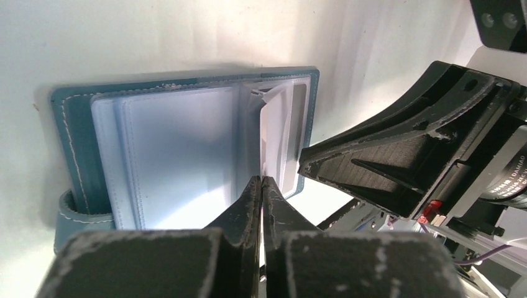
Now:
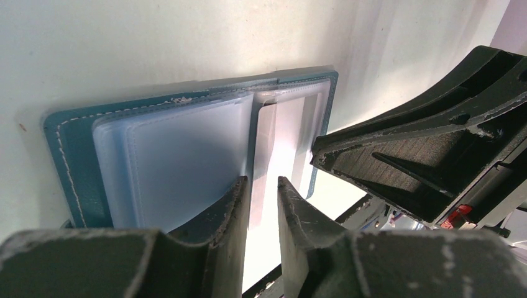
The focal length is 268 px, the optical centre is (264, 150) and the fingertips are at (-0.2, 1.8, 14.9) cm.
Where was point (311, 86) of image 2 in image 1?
[292, 81]
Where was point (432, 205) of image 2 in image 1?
[407, 202]
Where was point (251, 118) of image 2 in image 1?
[237, 108]
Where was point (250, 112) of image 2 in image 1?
[236, 102]
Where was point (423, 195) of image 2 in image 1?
[400, 193]
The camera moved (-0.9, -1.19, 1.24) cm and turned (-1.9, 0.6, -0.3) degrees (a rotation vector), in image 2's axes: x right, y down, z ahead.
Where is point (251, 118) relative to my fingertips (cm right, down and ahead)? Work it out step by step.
In image 1: (237, 108)
Lens distortion: small
With the camera's turn undone = (237, 108) rotated by (1.9, -0.6, 0.3) degrees = (234, 99)
Shift in y = 99 - 118 = -19 px
Pixels from centre = 99 - 150 = -51 px
Depth = (focal length * move down - pixels from centre * move ahead) / shift = (268 * (-1.19) - (-51) * 1.24) / (-19) = (-318.92 - (-63.24)) / (-19) = -255.68 / (-19) = 13.5 cm
Right of the camera = (x - centre x) * depth / focal length = (251 - 264) * 13.5 / 268 = -0.7 cm
Down from the camera = (y - centre y) * depth / focal length = (118 - 150) * 13.5 / 268 = -1.6 cm
Offset = (right, down, depth) - fingertips = (-0.7, -1.6, 13.5) - (-0.2, 1.8, 14.9) = (-0.5, -3.4, -1.4) cm
Between the fingers? no
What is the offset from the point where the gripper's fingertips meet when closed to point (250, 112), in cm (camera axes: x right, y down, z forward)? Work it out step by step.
In image 1: (236, 102)
Lens distortion: small
With the camera's turn undone = (236, 102) rotated by (1.9, -0.6, 0.3) degrees = (233, 93)
Shift in y = 93 - 112 = -19 px
Pixels from centre = 93 - 150 = -57 px
Depth = (focal length * move down - pixels from centre * move ahead) / shift = (268 * (-1.19) - (-57) * 1.24) / (-19) = (-318.92 - (-70.68)) / (-19) = -248.24 / (-19) = 13.1 cm
Right of the camera = (x - centre x) * depth / focal length = (250 - 264) * 13.1 / 268 = -0.7 cm
Down from the camera = (y - centre y) * depth / focal length = (112 - 150) * 13.1 / 268 = -1.9 cm
Offset = (right, down, depth) - fingertips = (-0.7, -1.9, 13.1) - (-0.2, 1.8, 14.9) = (-0.5, -3.7, -1.8) cm
Between the fingers? no
